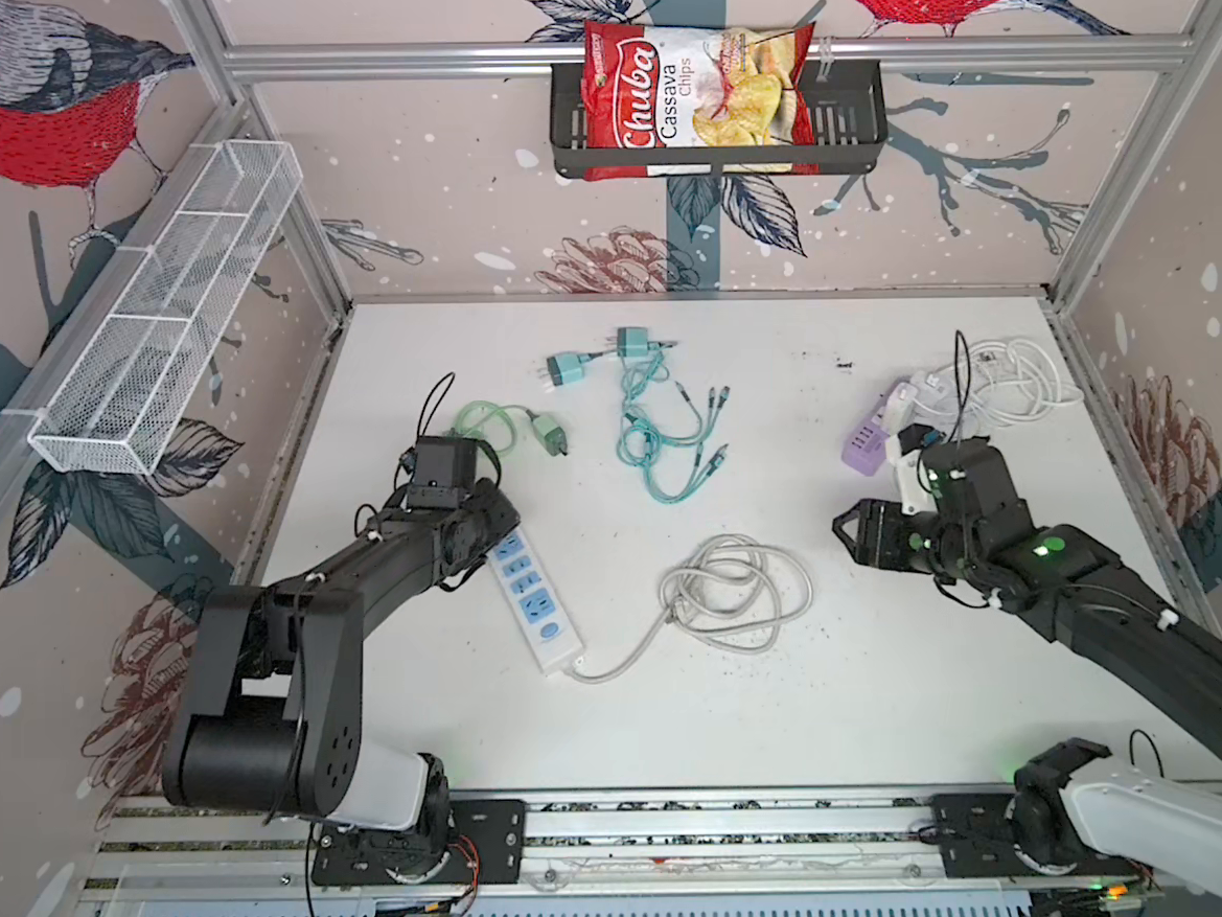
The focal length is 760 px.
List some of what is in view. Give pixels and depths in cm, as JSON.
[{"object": "teal charger adapter", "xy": [563, 370], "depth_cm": 111.7}]
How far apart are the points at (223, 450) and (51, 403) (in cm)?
33.8
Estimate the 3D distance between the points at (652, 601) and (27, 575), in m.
0.608
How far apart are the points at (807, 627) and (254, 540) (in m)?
0.736
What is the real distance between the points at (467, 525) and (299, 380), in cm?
61.2
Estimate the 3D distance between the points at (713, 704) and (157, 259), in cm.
75.8
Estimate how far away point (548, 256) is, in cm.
124.9
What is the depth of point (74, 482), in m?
0.739
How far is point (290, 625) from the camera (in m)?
0.494
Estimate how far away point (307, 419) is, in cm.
115.7
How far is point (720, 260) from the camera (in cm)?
125.4
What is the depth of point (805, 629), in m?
0.888
